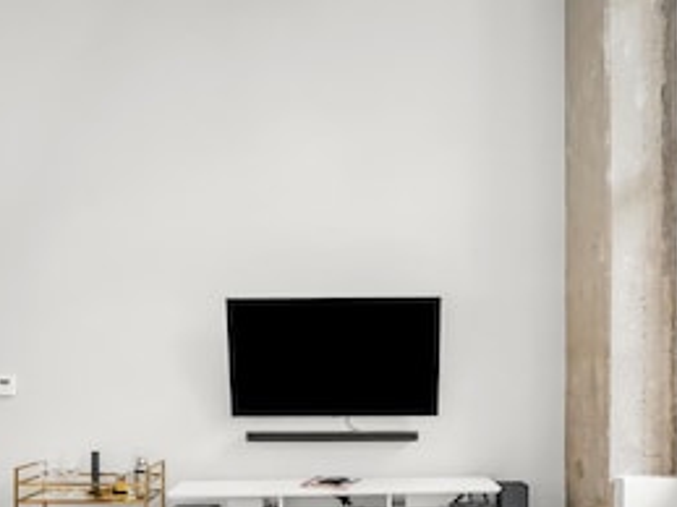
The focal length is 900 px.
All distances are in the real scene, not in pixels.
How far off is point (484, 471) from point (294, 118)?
2.25 meters

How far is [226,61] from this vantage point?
5.19 metres

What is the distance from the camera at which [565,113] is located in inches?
201

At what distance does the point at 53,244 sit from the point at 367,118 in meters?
1.88

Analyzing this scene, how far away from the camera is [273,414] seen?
4.89 m

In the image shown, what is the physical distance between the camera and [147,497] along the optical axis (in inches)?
179

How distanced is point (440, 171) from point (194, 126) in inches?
54.9

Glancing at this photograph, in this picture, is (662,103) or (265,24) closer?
(662,103)

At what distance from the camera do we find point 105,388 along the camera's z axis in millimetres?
4966

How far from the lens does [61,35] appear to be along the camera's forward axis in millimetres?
5206

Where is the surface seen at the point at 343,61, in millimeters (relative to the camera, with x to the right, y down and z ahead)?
(32, -1055, 5186)

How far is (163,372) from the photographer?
498cm

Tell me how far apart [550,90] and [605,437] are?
2.01m

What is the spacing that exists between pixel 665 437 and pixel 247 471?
2230 millimetres

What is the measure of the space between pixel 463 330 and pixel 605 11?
177cm

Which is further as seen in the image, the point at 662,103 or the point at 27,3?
the point at 27,3

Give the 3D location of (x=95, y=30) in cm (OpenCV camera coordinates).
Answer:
(-135, -122, 521)

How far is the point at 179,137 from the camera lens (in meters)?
5.13

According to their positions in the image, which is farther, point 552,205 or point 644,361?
point 552,205

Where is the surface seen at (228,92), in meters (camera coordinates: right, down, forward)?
(-0.61, -0.88, 5.17)

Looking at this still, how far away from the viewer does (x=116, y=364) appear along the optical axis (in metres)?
4.98
